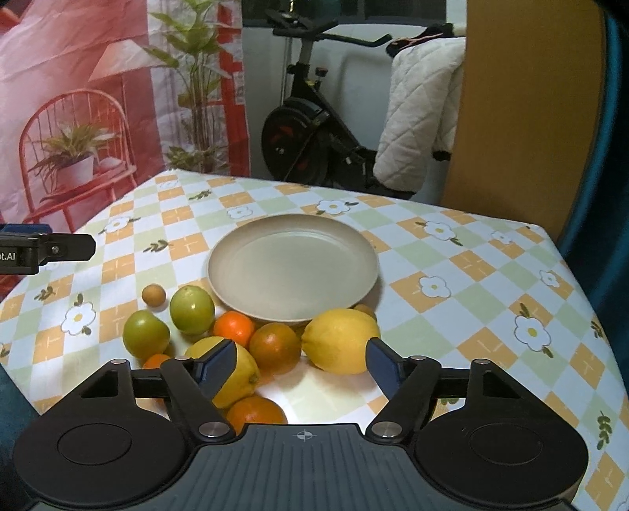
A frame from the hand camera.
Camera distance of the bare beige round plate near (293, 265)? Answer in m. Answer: 0.355 m
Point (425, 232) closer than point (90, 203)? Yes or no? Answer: yes
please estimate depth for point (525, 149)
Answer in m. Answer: 0.429 m
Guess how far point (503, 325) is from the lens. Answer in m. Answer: 0.275 m
